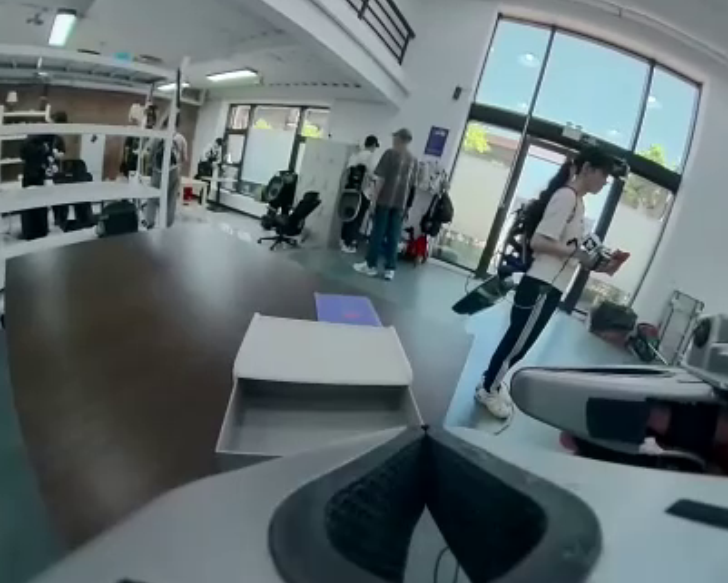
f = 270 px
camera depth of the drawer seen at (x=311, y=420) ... 365 mm.
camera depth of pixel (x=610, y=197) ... 3023 mm.
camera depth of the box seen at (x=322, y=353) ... 410 mm.
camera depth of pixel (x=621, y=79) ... 2445 mm.
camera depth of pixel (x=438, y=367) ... 552 mm.
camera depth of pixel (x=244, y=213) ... 5649 mm.
